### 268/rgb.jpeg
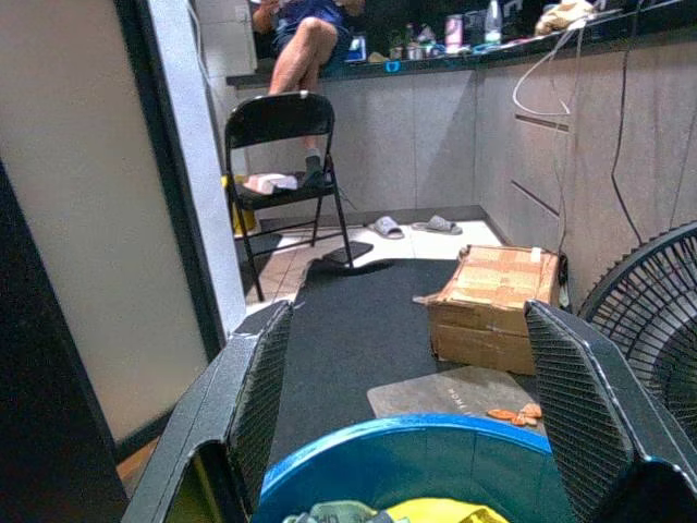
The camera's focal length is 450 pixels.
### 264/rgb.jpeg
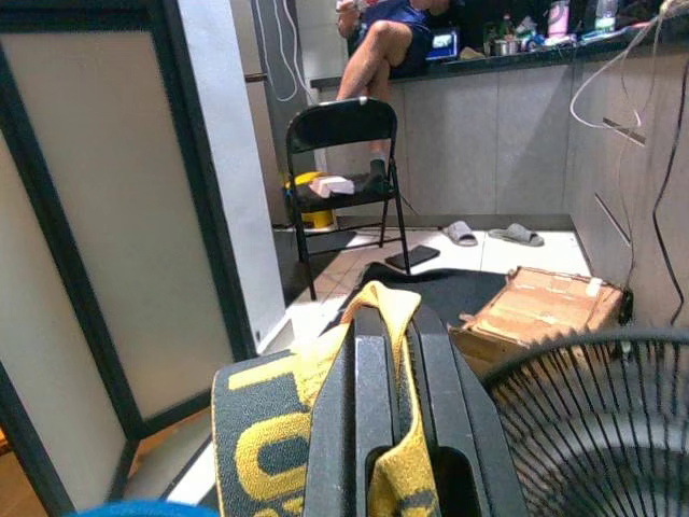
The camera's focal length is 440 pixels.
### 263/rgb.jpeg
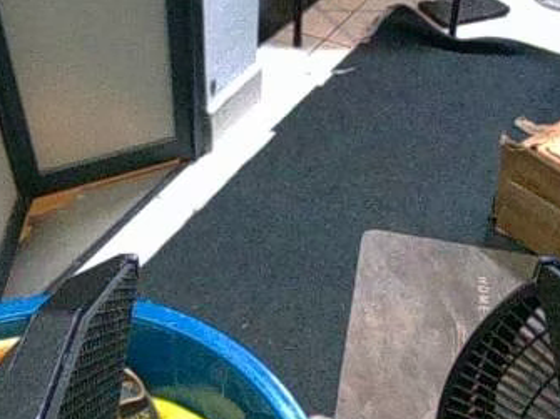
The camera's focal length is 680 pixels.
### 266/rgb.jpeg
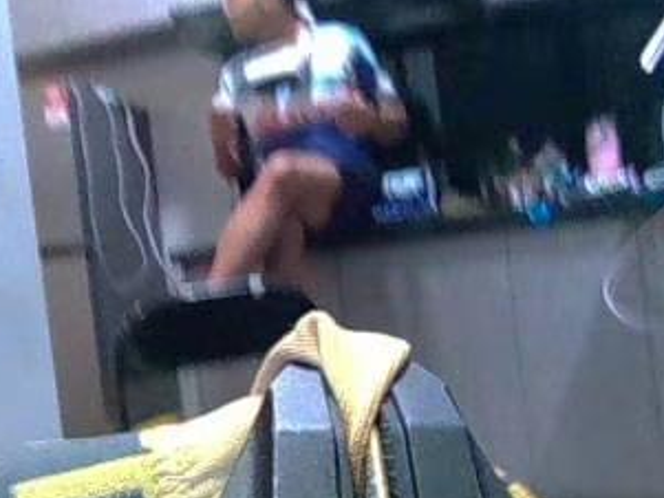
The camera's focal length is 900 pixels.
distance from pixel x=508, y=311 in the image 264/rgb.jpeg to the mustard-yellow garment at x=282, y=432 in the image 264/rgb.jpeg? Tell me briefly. 1029 millimetres or so.
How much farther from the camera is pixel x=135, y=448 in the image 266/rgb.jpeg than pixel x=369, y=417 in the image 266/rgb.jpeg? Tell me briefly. by 24 millimetres
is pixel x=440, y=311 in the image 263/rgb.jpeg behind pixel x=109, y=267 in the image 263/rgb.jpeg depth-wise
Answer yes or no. yes
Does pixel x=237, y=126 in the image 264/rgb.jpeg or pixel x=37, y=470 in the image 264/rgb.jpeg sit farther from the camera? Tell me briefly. Pixel x=237, y=126 in the image 264/rgb.jpeg, I'd say.
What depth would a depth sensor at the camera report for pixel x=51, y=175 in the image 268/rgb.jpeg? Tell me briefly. The camera is 782 millimetres from pixel x=51, y=175 in the image 268/rgb.jpeg.
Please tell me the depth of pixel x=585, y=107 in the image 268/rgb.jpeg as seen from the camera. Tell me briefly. Estimated at 1088 millimetres.
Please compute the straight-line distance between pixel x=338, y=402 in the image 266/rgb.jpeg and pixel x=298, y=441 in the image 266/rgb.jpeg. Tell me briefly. ~9 millimetres
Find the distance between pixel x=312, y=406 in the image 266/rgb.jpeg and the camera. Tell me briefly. Roughly 90 millimetres from the viewpoint.
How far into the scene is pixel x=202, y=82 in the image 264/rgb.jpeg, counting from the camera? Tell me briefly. Around 989 millimetres.
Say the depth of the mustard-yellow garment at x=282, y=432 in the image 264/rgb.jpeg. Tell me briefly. About 103 millimetres from the camera.
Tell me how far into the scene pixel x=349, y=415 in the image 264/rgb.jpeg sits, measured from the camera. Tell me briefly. 73 millimetres or so.
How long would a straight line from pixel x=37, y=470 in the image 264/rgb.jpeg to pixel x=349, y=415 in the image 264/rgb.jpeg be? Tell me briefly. It comes to 850 millimetres.
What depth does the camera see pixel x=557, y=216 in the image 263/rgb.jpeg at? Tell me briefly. It's about 1056 millimetres away.
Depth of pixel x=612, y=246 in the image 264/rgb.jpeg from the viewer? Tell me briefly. About 1228 millimetres from the camera.
